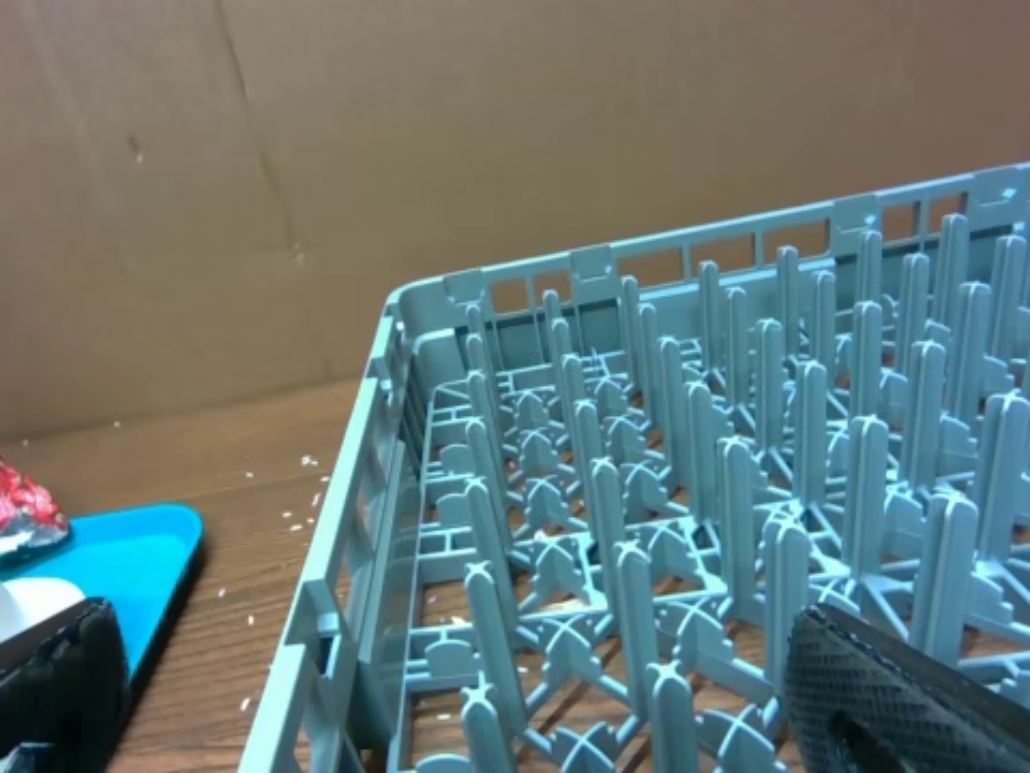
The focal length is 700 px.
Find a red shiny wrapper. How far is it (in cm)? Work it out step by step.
Pixel: (18, 529)
Endpoints: (5, 563), (35, 485)
Size in pixels = √((35 - 5)² + (563 - 485)²) = 84 px
Physical size ≈ 5.6 cm
Depth = focal length × physical size / size in pixels = 700 × 5.6 / 84 = 46.7 cm
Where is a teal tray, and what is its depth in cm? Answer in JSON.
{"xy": [127, 555], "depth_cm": 45.2}
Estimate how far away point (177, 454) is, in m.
0.582
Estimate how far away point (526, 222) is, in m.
0.580
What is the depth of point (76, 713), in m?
0.084
